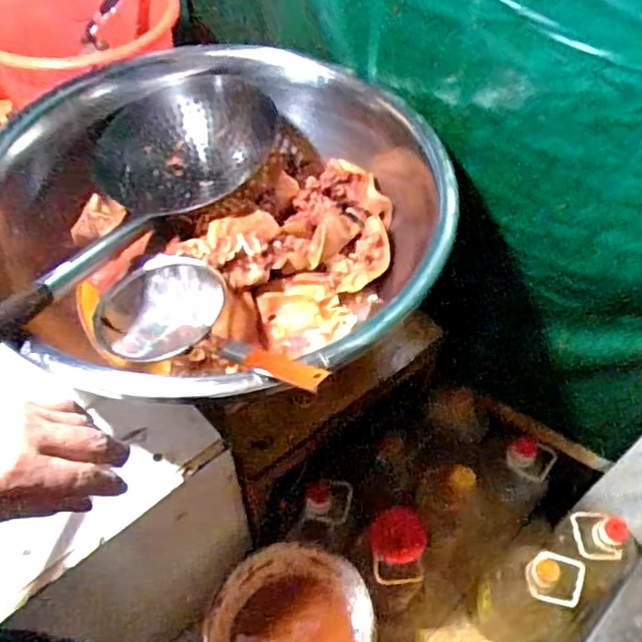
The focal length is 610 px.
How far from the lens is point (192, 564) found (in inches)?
42.62

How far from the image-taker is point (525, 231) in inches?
38.67

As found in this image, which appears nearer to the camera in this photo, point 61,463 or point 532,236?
point 61,463

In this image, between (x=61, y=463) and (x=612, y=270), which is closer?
(x=61, y=463)

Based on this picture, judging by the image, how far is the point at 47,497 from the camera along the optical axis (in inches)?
15.93

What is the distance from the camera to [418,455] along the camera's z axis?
4.210ft

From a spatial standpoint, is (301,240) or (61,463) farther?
(301,240)

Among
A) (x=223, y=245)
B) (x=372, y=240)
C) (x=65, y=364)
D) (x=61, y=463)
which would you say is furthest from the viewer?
(x=372, y=240)

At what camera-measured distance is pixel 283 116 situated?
1.107 meters

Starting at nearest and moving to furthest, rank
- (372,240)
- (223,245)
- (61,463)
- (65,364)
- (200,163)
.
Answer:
(61,463)
(65,364)
(223,245)
(372,240)
(200,163)

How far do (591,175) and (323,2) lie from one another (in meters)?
0.705

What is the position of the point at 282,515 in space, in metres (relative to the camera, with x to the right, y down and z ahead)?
(-0.073, 0.369, 1.154)

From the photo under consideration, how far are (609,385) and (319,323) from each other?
1.904 ft

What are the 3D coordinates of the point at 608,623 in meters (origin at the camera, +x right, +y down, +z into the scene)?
(0.460, 0.484, 0.943)

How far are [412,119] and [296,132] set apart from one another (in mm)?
243

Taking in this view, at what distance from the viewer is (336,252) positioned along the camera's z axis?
954 millimetres

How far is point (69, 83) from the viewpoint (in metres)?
1.077

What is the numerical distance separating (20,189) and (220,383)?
563mm

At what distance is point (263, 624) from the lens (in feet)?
4.170

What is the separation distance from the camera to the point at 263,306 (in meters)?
0.935

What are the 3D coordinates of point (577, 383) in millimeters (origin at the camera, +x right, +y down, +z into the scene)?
(499, 122, 1162)

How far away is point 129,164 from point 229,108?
19.6cm

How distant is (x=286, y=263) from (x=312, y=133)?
12.66 inches
